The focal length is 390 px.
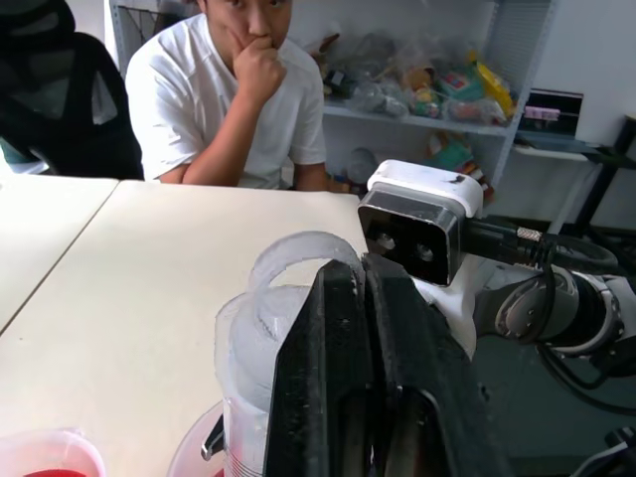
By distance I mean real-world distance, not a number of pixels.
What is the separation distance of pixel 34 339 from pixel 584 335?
1.468 ft

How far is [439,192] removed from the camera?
0.16 metres

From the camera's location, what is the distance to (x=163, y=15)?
134.4cm

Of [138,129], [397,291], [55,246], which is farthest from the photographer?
[138,129]

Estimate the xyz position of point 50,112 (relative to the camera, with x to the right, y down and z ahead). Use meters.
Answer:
(-0.757, -0.362, 1.092)

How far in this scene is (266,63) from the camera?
27.73 inches

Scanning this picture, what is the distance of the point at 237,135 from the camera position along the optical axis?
29.64 inches

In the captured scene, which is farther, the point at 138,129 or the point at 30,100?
the point at 30,100

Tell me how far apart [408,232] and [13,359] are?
1.128ft

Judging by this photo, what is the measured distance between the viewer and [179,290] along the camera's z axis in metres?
0.41

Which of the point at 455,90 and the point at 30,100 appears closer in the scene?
the point at 30,100

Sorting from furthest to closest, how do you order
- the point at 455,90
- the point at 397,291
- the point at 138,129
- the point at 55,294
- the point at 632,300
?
the point at 455,90, the point at 138,129, the point at 55,294, the point at 632,300, the point at 397,291

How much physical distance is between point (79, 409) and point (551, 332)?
0.35 m

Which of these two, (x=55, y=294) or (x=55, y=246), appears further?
(x=55, y=246)

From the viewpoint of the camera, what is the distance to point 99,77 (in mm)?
1189

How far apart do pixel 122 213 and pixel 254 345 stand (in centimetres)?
50.8

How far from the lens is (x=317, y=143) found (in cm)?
100.5

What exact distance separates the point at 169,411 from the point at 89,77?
122.2 centimetres

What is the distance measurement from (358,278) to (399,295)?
0.57 inches

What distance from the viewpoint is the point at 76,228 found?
490 millimetres

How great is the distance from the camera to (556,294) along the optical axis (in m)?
0.26

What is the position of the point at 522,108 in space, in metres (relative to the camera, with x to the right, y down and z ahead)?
(0.772, -0.499, 1.466)

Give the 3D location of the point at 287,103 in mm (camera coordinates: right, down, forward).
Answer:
(-70, -314, 898)
